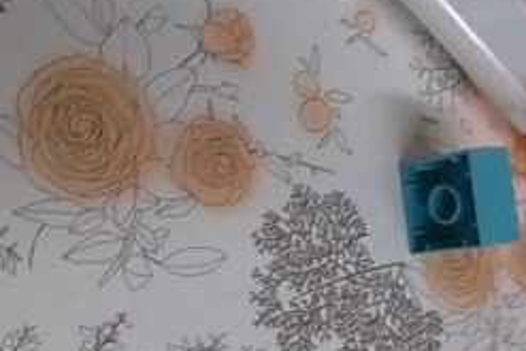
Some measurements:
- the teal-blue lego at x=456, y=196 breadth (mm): 36
